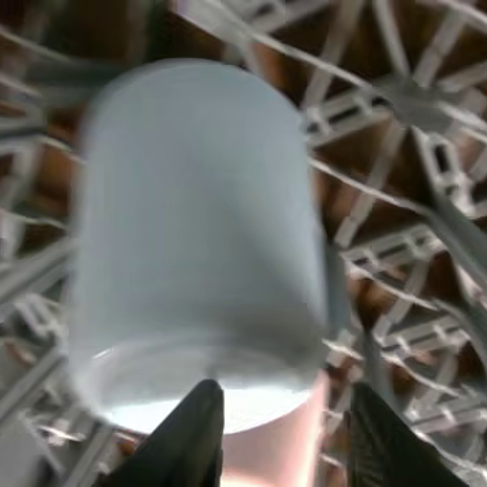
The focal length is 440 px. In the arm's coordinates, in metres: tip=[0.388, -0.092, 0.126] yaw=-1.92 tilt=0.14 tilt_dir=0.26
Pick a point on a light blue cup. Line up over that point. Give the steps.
Light blue cup: at (191, 232)
Where the gripper would land: (284, 375)
Offset right in the picture ≈ -0.023 m
Offset up in the picture ≈ 0.031 m
Picture right, in the arm's axes = (cos(yaw), sin(yaw)) = (cos(-1.92), sin(-1.92)) = (-0.342, -0.940)
Picture up, in the arm's axes = (-sin(yaw), cos(yaw)) = (0.940, -0.342)
Move = offset right × picture right + offset up × picture up = -0.023 × (-0.342, -0.940) + 0.031 × (0.940, -0.342) = (0.037, 0.011) m
New position = tip + move = (0.388, -0.092) + (0.037, 0.011) = (0.425, -0.081) m
Length of the move = √(0.037² + 0.011²) = 0.039 m
Already lined up (within 0.02 m)? 0.039 ≥ 0.02, so no
